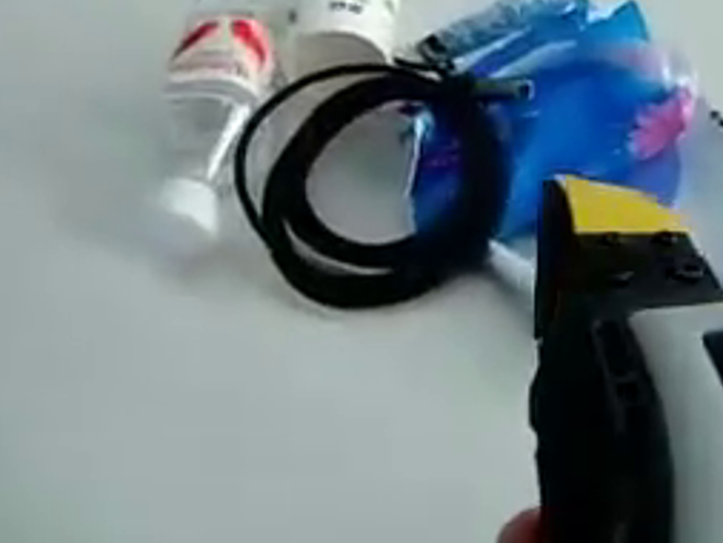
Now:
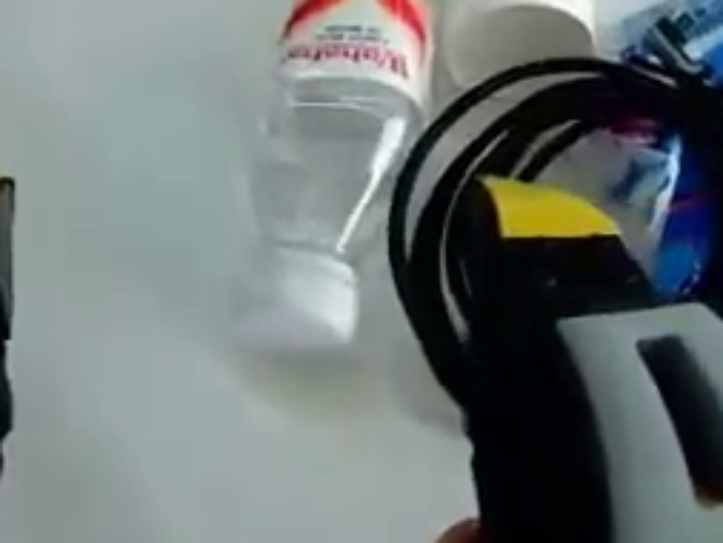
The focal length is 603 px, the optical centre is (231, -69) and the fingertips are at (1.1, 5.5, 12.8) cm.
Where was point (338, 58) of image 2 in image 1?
[202, 69]
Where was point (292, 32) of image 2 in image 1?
[176, 59]
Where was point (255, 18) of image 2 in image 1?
[154, 56]
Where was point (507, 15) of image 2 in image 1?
[316, 39]
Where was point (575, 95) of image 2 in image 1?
[362, 87]
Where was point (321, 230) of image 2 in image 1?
[194, 172]
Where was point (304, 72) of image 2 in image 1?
[178, 78]
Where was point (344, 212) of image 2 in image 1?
[210, 160]
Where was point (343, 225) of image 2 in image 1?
[209, 166]
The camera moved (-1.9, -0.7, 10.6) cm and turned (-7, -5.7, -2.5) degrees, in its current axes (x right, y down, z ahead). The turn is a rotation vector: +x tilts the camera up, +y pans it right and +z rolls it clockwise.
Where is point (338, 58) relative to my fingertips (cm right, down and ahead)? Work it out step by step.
Match in image 1: (202, 69)
Lens distortion: small
Corrected for the turn = (202, 69) rotated by (7, 5.7, 2.5) degrees = (258, -7)
Shift in x = 258 - 338 = -80 px
Pixels from centre = 258 - 231 = 27 px
Depth = (focal length * move right - pixels from centre * move ahead) / shift = (603 * (-1.9) - 27 * 10.6) / (-80) = (-1145.7 - 286.2) / (-80) = -1431.9 / (-80) = 17.9 cm
Right of the camera ≈ 3.3 cm
Down from the camera ≈ 3.9 cm
Offset = (right, down, depth) - fingertips = (3.3, 3.9, 17.9) - (1.1, 5.5, 12.8) = (2.2, -1.6, 5.1) cm
Would closing now pinch that exact spot? no
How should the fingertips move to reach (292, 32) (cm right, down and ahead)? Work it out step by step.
Match in image 1: (176, 59)
Lens distortion: small
Corrected for the turn = (176, 59) rotated by (7, 5.7, 2.5) degrees = (233, -18)
Shift in x = 233 - 292 = -59 px
Pixels from centre = 233 - 231 = 2 px
Depth = (focal length * move right - pixels from centre * move ahead) / shift = (603 * (-1.9) - 2 * 10.6) / (-59) = (-1145.7 - 21.2) / (-59) = -1166.9 / (-59) = 19.8 cm
Right of the camera = (x - centre x) * depth / focal length = (292 - 231) * 19.8 / 603 = 2.0 cm
Down from the camera = (y - centre y) * depth / focal length = (32 - (-69)) * 19.8 / 603 = 3.3 cm
Offset = (right, down, depth) - fingertips = (2.0, 3.3, 19.8) - (1.1, 5.5, 12.8) = (0.9, -2.2, 7.0) cm
Would closing now pinch that exact spot? no
